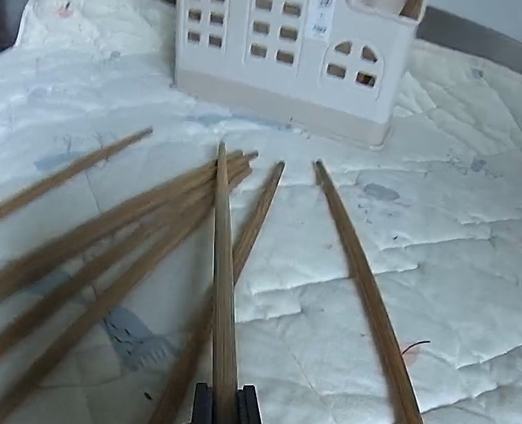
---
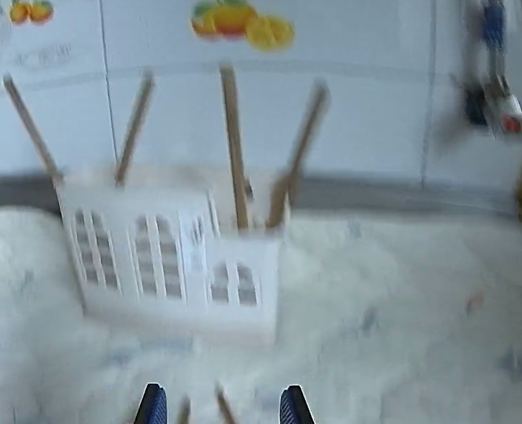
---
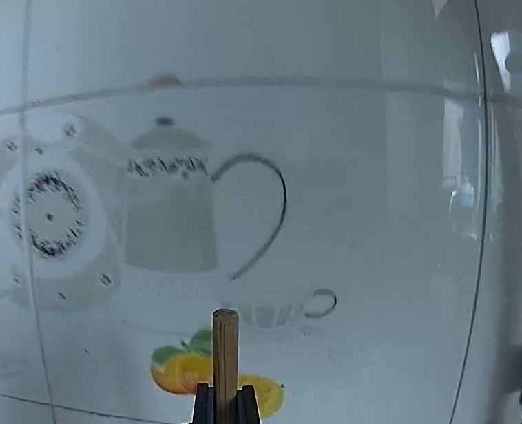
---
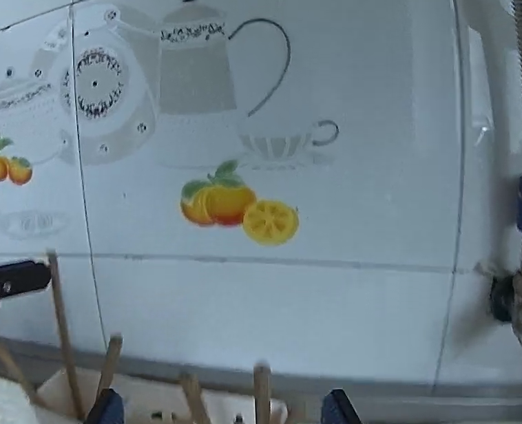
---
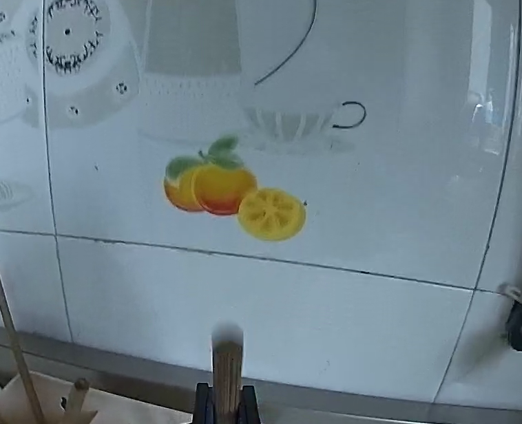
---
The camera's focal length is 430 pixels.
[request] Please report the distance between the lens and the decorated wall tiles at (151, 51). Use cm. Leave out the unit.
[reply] 27
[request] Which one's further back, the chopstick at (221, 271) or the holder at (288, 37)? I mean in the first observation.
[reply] holder
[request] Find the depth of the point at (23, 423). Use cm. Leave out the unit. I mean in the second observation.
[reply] 25
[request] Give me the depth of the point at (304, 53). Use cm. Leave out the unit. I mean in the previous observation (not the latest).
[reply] 32
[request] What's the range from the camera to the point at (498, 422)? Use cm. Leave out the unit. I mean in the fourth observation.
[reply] 30
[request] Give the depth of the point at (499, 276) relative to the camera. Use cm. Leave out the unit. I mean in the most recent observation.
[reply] 27
